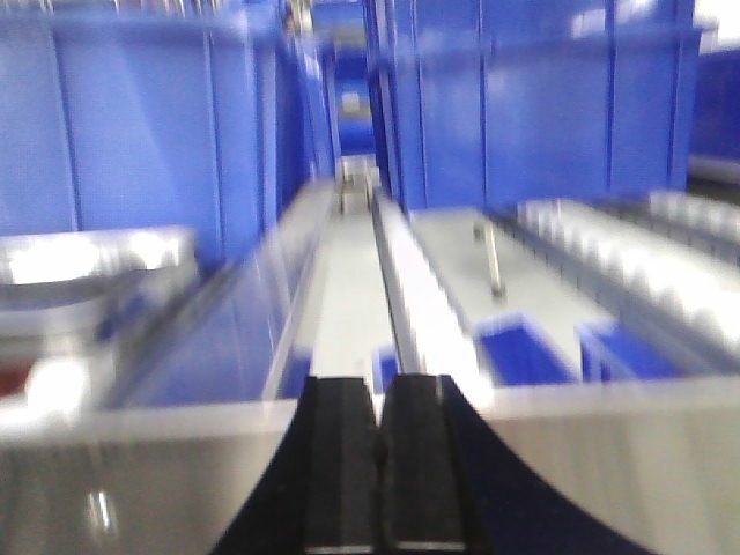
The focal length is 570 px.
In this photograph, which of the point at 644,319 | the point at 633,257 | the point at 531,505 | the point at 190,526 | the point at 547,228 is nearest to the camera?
the point at 531,505

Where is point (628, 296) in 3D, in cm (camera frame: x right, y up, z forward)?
(17.3, -2.4, 38.4)

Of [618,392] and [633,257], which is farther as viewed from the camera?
[633,257]

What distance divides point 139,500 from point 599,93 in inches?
22.87

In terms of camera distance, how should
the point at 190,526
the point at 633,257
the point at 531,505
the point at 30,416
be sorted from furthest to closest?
the point at 633,257, the point at 30,416, the point at 190,526, the point at 531,505

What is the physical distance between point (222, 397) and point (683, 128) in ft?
1.953

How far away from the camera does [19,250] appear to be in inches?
14.54

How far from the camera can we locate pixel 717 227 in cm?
55.2

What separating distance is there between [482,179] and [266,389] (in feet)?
1.460

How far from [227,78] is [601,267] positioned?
308mm

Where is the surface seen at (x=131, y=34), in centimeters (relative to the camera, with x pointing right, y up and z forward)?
(-15.4, 14.7, 37.6)

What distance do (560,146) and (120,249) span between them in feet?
1.486

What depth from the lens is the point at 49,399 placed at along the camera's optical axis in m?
0.231

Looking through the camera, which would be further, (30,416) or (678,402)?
(30,416)

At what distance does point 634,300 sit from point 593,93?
30.6 cm

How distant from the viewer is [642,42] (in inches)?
22.49

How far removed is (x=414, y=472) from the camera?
0.263 feet

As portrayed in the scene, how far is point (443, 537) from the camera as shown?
0.071 m

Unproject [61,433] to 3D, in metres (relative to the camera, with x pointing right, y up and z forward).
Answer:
(-0.092, -0.052, 0.174)

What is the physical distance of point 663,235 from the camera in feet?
2.016

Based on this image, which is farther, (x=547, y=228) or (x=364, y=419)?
(x=547, y=228)

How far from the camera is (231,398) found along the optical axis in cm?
22.1

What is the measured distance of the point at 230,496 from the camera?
179 millimetres
